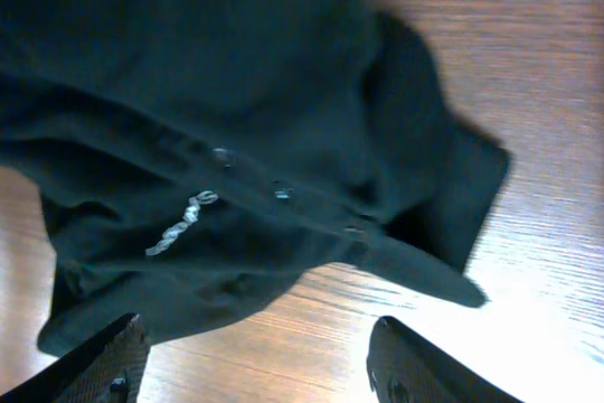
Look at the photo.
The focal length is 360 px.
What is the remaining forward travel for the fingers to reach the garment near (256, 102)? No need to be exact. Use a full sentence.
Looking down the gripper's axis, the fingertips are behind the garment by 0.15 meters.
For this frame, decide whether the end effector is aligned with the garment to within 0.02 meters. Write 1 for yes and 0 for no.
0
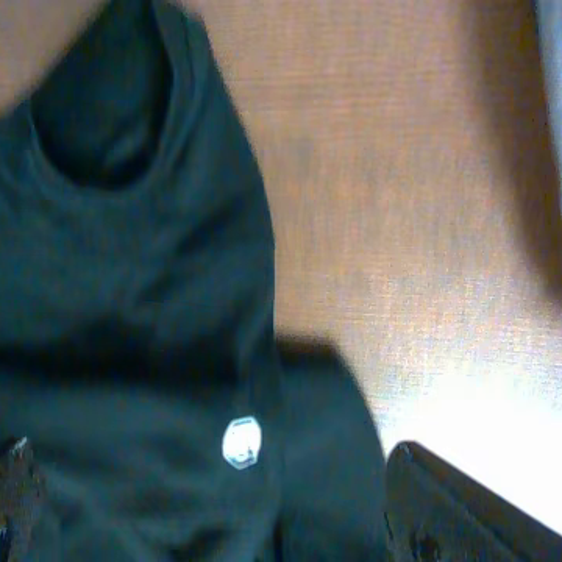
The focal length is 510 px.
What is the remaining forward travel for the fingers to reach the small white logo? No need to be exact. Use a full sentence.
Looking down the gripper's axis, the fingertips are behind the small white logo by 0.15 meters.
